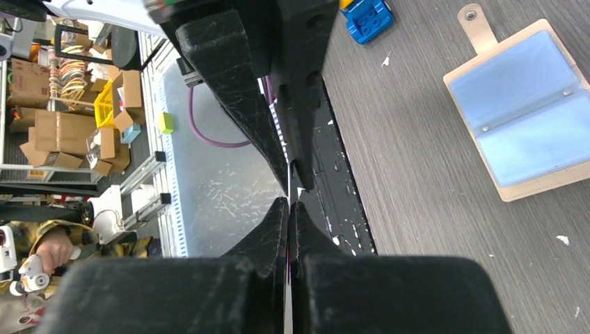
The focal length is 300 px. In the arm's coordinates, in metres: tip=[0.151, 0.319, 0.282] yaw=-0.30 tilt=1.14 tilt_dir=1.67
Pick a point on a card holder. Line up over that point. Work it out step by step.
Card holder: pixel (519, 90)
Spot straight below the gripper: (440, 203)
Offset right in the picture: about 0.085 m
Offset up in the picture: about 0.114 m
Picture right, in the arm's axes = (cos(yaw), sin(yaw)) = (cos(-0.30), sin(-0.30)) = (0.955, -0.296)
Picture up, in the arm's axes = (-sin(yaw), cos(yaw)) = (0.296, 0.955)
Move = offset right * picture right + offset up * picture up = 0.085 * (0.955, -0.296) + 0.114 * (0.296, 0.955) = (0.115, 0.084) m
New position = tip + move = (0.151, 0.319) + (0.115, 0.084) = (0.266, 0.403) m
Length of the move = sqrt(0.115^2 + 0.084^2) = 0.142 m
Already lined up (within 0.02 m)? 0.142 >= 0.02, so no
